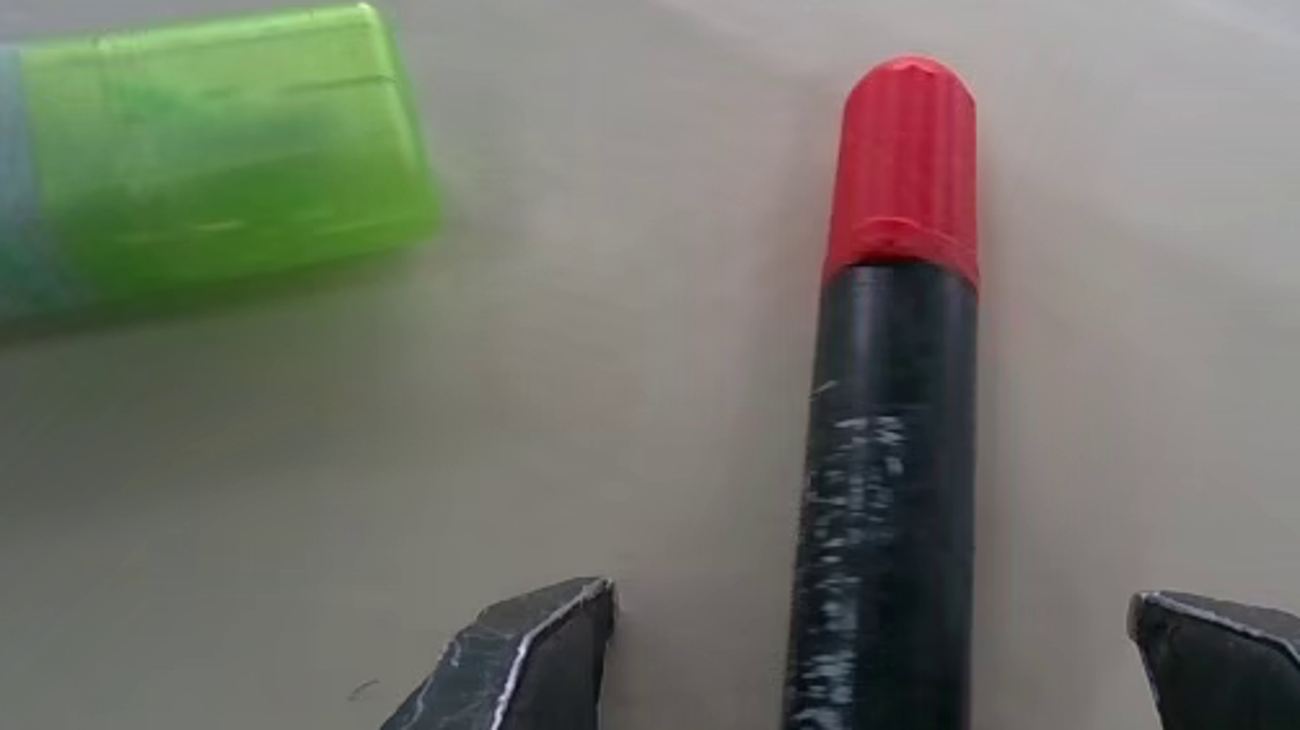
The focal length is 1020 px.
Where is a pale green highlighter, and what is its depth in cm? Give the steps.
Position in the image: (203, 154)
Edges: (181, 24), (212, 281)
Size in pixels = √((212 − 181)² + (281 − 24)²) = 259 px
Actual size ≈ 2.6 cm
Depth = focal length × actual size ÷ size in pixels = 1020 × 2.6 ÷ 259 = 10.2 cm
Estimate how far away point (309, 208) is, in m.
0.11
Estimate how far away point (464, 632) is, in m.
0.08
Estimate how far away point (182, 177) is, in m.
0.10
